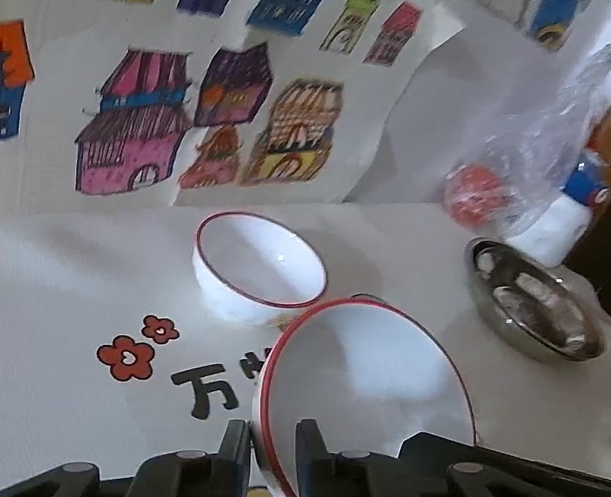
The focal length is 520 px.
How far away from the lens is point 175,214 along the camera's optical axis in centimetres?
39.3

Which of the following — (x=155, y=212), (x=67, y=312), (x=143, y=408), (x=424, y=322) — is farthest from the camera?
(x=424, y=322)

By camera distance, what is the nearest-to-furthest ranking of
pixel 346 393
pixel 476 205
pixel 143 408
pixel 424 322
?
1. pixel 346 393
2. pixel 143 408
3. pixel 424 322
4. pixel 476 205

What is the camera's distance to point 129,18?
279 mm

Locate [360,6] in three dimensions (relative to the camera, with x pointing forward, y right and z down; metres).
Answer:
(0.374, 0.044, -0.190)

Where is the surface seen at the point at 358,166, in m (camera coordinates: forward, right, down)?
(0.500, 0.052, -0.080)

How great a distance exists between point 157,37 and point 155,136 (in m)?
0.07

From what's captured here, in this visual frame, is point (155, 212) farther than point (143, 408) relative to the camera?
Yes

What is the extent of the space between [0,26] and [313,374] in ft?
0.81

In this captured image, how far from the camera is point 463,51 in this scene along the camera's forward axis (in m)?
0.48

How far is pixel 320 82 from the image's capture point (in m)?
0.41

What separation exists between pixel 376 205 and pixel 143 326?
1.065 ft

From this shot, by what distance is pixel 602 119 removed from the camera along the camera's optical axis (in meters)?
0.63

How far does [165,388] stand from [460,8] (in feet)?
1.35

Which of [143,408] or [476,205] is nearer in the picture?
[143,408]

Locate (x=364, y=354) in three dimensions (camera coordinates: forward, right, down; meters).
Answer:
(0.176, 0.021, 0.036)

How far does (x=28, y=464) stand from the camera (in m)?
0.20

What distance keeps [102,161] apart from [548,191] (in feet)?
1.54

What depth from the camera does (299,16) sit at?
0.35 meters

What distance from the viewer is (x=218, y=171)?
1.325ft

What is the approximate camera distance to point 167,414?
0.25 m

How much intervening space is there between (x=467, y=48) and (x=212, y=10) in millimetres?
285

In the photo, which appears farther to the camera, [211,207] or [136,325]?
[211,207]
